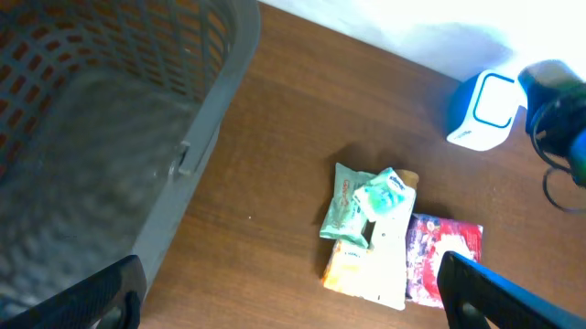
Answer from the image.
Between the point at (481, 291) and the point at (317, 84), which is further from where the shot was taken?

The point at (317, 84).

How much deeper does the point at (457, 99) sit in the image than the point at (105, 300), in metres?

~0.498 m.

Guess how far the point at (293, 116) is from the lens. (in metres)

~0.523 m.

How far is the point at (96, 233) from me, looking through this camera, in metres?

~0.402 m.

